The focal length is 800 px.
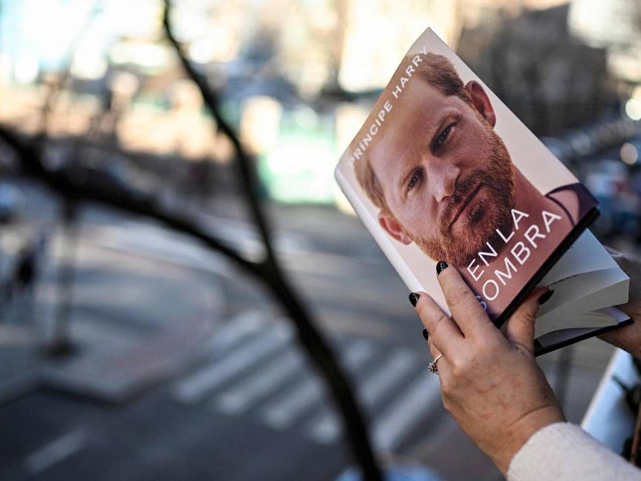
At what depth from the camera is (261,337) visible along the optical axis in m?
20.3

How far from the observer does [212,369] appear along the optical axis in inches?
709

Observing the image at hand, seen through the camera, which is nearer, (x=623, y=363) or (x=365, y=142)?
(x=365, y=142)

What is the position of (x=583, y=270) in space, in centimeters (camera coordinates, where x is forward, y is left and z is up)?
(165, -54, -6)

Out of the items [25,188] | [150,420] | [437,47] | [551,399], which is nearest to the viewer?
[551,399]

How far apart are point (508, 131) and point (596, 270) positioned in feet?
1.14

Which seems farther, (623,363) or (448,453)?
(448,453)

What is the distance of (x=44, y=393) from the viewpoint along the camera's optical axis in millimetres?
16022

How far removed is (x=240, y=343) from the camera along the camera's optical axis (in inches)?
781

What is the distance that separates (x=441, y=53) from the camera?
1.81m

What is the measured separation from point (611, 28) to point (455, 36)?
384cm

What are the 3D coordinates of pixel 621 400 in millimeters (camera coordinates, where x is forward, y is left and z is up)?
(2407, -904, -481)

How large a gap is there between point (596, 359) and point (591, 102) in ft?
30.2

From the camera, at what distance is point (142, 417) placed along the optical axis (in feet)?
50.8

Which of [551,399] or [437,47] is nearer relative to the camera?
[551,399]

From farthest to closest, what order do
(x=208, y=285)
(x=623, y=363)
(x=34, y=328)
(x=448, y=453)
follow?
(x=208, y=285) > (x=34, y=328) > (x=448, y=453) > (x=623, y=363)

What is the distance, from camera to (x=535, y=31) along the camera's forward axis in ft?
72.8

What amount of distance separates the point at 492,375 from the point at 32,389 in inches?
630

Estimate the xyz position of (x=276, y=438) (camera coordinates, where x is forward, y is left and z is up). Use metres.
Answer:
(14.90, 0.82, -3.71)

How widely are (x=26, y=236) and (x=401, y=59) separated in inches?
1104

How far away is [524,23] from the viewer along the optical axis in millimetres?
23097

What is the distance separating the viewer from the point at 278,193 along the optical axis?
37004mm

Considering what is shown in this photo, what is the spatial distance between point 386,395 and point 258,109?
22938 mm
